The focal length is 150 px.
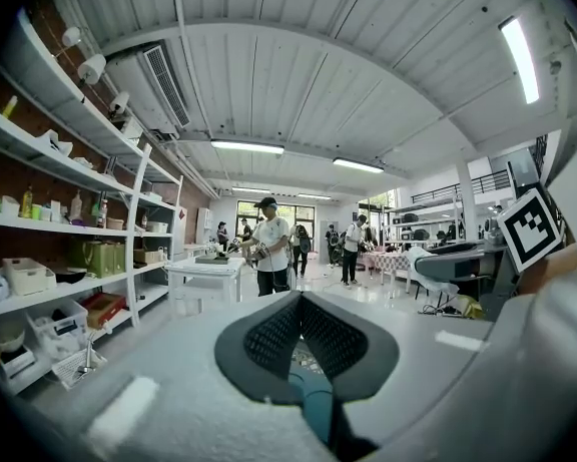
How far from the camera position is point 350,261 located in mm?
3236

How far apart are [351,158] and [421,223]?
214.0 centimetres

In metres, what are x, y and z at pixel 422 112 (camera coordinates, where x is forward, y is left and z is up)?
(1.298, -1.887, 1.649)

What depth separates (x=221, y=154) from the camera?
3046 millimetres

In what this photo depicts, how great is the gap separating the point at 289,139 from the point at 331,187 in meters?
2.453

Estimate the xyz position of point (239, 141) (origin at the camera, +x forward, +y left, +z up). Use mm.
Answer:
(2052, 765, 1354)

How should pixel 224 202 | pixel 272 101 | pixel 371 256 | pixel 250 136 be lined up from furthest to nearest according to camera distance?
pixel 224 202
pixel 371 256
pixel 250 136
pixel 272 101

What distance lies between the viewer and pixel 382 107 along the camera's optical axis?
57.64 inches

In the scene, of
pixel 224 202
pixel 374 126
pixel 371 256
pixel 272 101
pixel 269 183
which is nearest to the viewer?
pixel 272 101

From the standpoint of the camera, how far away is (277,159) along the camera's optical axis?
127.90 inches

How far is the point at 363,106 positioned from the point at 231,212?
447.1cm

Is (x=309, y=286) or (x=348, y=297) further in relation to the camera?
(x=309, y=286)

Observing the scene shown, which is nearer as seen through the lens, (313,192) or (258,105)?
(258,105)

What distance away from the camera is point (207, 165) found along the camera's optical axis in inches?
140.88

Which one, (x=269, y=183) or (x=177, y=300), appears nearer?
(x=177, y=300)

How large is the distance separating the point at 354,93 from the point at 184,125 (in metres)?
2.371

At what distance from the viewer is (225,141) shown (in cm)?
199.9

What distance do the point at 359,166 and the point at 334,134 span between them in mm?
808

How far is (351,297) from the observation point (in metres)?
2.498

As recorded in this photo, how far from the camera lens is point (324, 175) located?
396.4 centimetres

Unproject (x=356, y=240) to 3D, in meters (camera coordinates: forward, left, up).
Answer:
(3.055, -1.438, -0.208)

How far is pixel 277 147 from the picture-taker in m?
2.180

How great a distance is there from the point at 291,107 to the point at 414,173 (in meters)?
3.634
